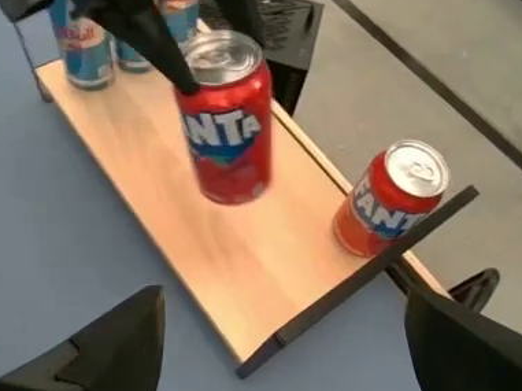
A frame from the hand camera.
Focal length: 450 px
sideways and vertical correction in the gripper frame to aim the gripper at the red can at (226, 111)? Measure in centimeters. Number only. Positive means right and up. (-2.5, 2.8)
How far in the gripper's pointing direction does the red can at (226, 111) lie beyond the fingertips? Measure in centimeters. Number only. 18.8
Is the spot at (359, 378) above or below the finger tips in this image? below
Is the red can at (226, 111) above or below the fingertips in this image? above
